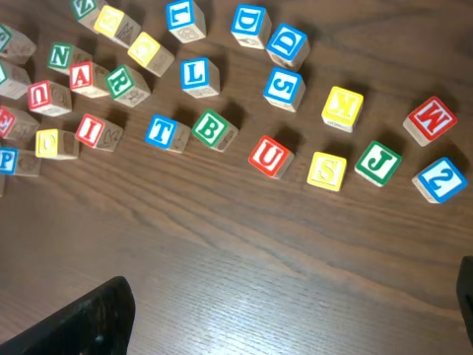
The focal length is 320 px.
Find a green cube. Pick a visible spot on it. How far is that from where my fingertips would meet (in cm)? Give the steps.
Where the fingertips would meet: pixel (282, 293), depth ≈ 9.5 cm
Green cube: pixel (379, 161), depth ≈ 27.8 cm
Ahead = object depth − fingertip depth = 27.8 − 9.5 = 18.3 cm
Right of the fingertips ≈ 8.4 cm
Down from the fingertips ≈ -4.8 cm
Distance = √(ahead² + right² + down²) = √(18.3² + 8.4² + (-4.8)²) = 20.7 cm
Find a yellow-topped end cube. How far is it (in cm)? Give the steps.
Location: (327, 172)
Edges: (310, 167), (343, 175)
Span in the image = √((343 − 310)² + (175 − 167)²) = 34 px
Physical span ≈ 3.0 cm
Distance from the camera = focal length × physical span ÷ span in the image = 320 × 3.0 ÷ 34 = 28.2 cm
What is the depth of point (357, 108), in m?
0.286
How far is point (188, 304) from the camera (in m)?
0.338
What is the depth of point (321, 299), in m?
0.310
